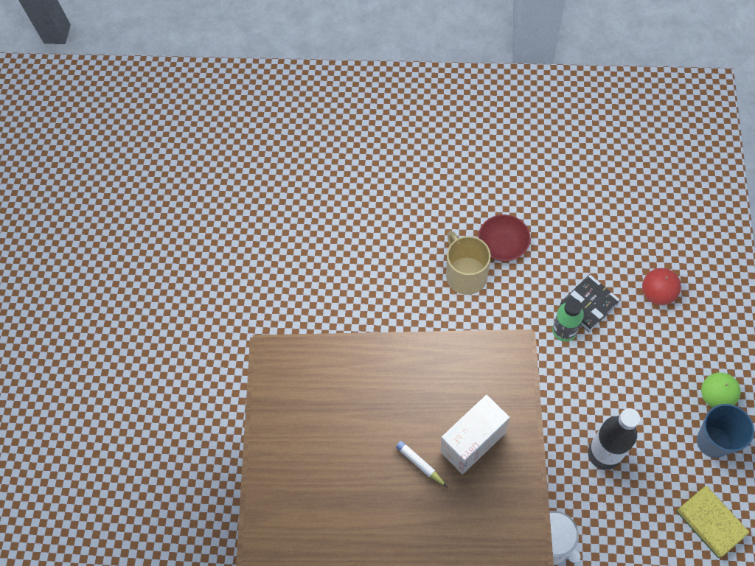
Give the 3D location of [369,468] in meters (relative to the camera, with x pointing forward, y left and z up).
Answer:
(1.194, 0.011, -0.244)

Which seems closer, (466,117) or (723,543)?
(723,543)

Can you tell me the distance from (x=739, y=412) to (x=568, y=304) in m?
0.34

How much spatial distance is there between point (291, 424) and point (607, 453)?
601mm

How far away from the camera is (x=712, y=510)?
156.1 cm

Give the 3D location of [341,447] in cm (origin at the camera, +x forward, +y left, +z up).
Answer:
(120.7, 4.9, -21.9)

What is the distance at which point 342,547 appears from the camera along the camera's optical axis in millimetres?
1153

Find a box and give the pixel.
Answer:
(593, 301)

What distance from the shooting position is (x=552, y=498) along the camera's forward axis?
1609mm

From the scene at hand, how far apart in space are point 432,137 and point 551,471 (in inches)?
29.38

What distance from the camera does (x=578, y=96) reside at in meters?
1.96

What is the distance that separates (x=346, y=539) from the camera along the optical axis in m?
1.16

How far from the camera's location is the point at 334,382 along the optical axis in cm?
124.6

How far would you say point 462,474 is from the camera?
1181 millimetres

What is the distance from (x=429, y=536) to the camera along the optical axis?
1.15 metres

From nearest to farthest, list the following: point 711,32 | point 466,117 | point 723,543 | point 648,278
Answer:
point 723,543, point 648,278, point 466,117, point 711,32

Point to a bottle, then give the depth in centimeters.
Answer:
[568,320], 164.9 centimeters

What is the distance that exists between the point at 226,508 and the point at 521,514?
0.67 meters

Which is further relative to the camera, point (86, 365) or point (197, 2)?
point (197, 2)
